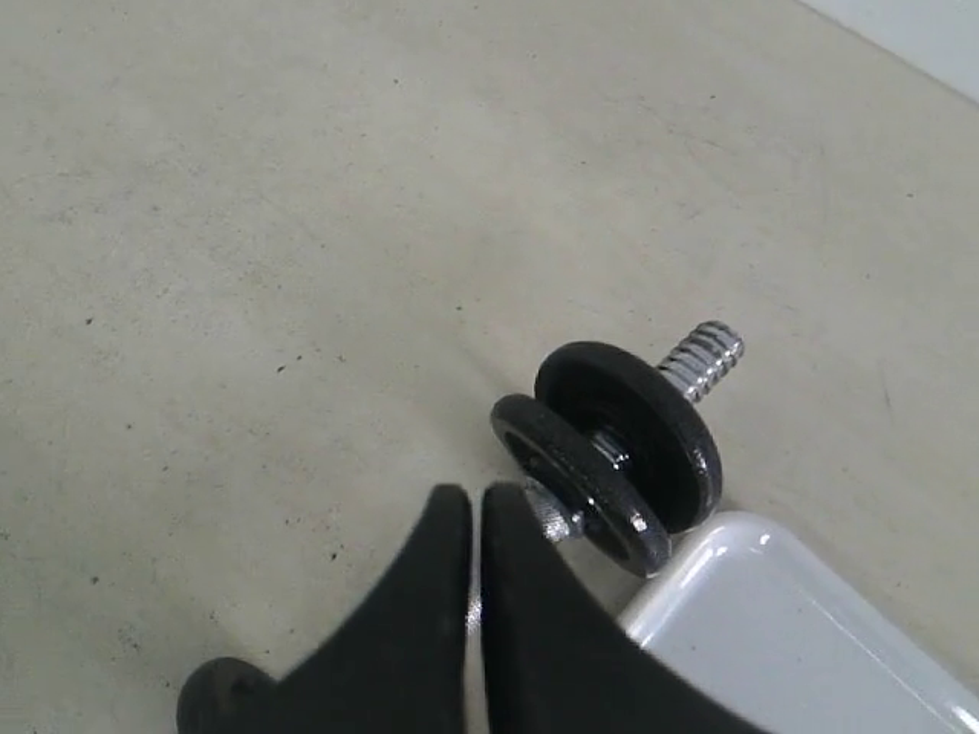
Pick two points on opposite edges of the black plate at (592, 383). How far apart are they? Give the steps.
Physical span ≈ 8.8 cm
Edges: (561, 347), (716, 504)
Apparent span = sqrt((716 - 561)^2 + (504 - 347)^2) = 221 px
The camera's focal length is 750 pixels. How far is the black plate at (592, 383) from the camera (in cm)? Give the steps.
Distance = focal length * physical span / apparent span = 750 * 8.8 / 221 = 29.9 cm
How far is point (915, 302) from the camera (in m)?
0.42
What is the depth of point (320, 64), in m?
0.47
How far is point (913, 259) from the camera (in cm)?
43.1
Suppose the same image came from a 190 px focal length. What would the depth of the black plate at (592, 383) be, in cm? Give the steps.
Distance = focal length * physical span / apparent span = 190 * 8.8 / 221 = 7.6 cm
